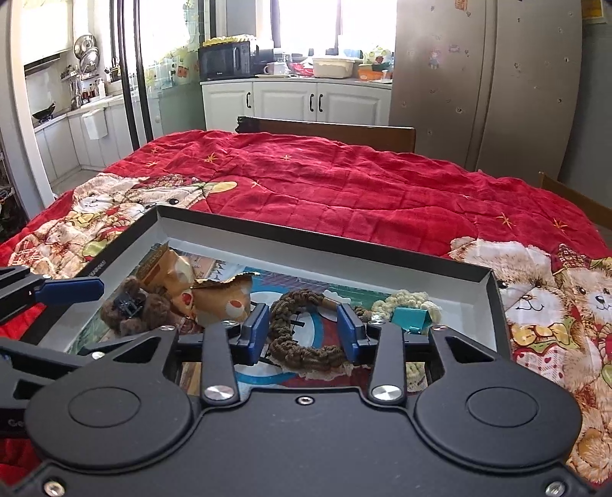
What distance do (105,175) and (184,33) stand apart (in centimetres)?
192.2

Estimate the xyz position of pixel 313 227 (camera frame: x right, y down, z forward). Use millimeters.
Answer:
(10, -14, 300)

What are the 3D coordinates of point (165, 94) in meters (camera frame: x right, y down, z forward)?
(-0.996, -1.055, 1.685)

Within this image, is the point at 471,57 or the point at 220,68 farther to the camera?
the point at 220,68

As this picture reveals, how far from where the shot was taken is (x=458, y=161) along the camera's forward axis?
3.726 ft

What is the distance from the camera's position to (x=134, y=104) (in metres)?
1.46

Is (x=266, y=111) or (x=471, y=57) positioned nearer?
(x=471, y=57)

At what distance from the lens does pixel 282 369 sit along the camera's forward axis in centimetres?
16.8

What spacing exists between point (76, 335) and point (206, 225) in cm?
16.0

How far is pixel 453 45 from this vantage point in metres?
0.86

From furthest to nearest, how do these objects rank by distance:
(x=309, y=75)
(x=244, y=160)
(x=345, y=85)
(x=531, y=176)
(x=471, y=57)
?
(x=309, y=75)
(x=345, y=85)
(x=531, y=176)
(x=471, y=57)
(x=244, y=160)

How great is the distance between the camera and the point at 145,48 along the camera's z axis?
1.34 m

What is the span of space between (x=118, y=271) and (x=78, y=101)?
3821 millimetres

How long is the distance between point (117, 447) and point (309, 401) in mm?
40

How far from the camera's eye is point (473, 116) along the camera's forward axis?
3.280ft

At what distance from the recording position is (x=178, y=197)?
0.36 m

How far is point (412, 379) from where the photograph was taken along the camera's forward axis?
5.63 inches

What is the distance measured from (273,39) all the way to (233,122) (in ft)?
2.55

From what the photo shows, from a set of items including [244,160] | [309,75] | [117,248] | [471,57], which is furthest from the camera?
[309,75]

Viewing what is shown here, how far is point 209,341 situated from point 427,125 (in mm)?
1305

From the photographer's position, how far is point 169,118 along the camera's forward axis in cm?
179.6

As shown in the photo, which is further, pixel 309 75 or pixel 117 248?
pixel 309 75

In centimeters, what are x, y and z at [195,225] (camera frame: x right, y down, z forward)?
(-10.4, -1.5, 26.0)
